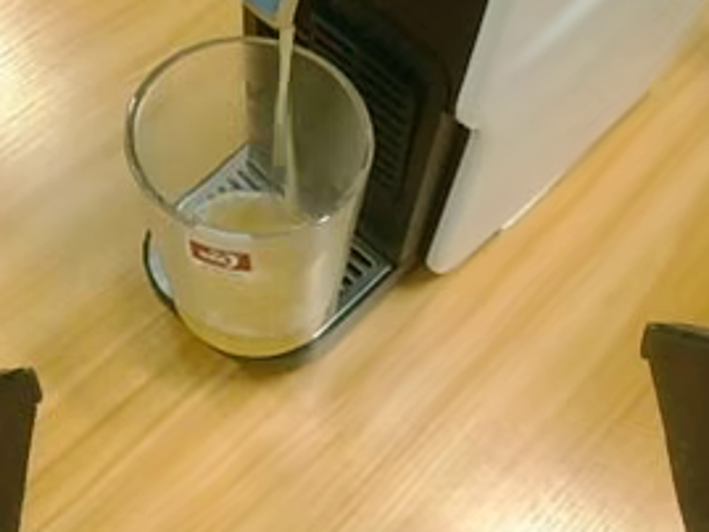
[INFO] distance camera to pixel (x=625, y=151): 40 cm.
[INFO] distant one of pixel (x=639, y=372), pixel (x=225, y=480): Pixel (x=639, y=372).
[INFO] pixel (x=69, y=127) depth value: 37 cm.
